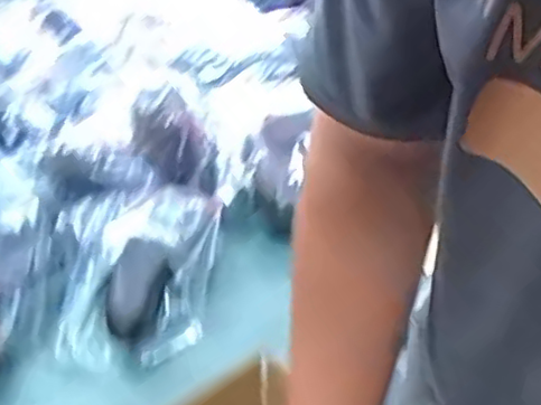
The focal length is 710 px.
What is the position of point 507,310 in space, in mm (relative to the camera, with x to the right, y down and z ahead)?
(111, 51, 327)

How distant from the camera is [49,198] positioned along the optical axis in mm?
1008

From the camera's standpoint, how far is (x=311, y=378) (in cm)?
44.9

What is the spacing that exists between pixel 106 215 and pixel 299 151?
0.298 m

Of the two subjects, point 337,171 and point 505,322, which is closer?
point 505,322

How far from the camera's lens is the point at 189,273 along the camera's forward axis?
93.3 cm

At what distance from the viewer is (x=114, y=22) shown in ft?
6.218

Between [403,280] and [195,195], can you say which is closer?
[403,280]

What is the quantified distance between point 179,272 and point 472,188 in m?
0.666

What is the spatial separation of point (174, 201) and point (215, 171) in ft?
0.458

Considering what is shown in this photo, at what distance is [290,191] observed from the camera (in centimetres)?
104.8

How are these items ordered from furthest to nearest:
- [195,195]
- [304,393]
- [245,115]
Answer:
[245,115] → [195,195] → [304,393]

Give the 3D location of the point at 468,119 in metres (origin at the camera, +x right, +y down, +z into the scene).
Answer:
(0.079, -0.033, 0.279)

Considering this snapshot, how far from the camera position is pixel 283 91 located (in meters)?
1.251

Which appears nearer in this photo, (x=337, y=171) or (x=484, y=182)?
(x=484, y=182)

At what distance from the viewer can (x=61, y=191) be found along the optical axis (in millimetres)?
996

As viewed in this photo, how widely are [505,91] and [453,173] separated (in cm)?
5.9

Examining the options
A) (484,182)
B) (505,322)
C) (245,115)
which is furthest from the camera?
(245,115)

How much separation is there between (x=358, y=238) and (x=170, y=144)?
0.626 metres

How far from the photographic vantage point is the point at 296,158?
106.7 centimetres

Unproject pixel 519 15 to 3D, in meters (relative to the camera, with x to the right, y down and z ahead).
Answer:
(0.085, -0.064, 0.239)

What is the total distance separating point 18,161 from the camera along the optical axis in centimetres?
103.9

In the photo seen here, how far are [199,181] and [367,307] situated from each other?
64.6 centimetres
